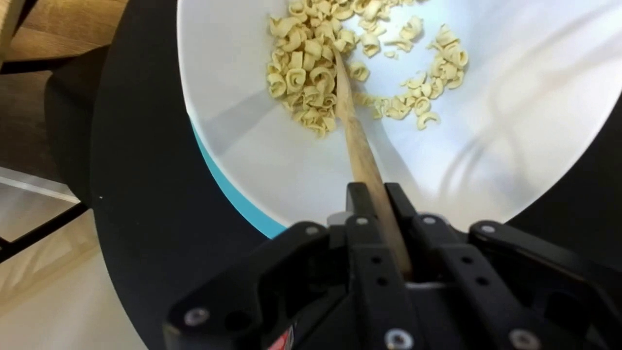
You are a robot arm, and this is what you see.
The camera's distance to the spot at column 99, row 36 comes out to 123.2 centimetres.
As for the pasta at column 311, row 72 and the spot at column 522, row 103, the farther away is the pasta at column 311, row 72.
The vector from the pasta at column 311, row 72 to the spot at column 239, row 107 has a length of 8.4 centimetres.
The spot at column 525, row 122 lies at roughly 26.7 centimetres from the camera.
